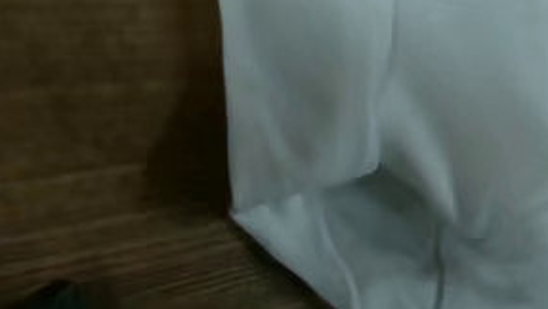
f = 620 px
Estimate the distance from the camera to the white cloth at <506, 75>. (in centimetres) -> approximately 13 centimeters
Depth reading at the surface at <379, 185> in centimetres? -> approximately 14 centimeters
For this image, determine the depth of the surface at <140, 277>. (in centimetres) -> approximately 12 centimeters
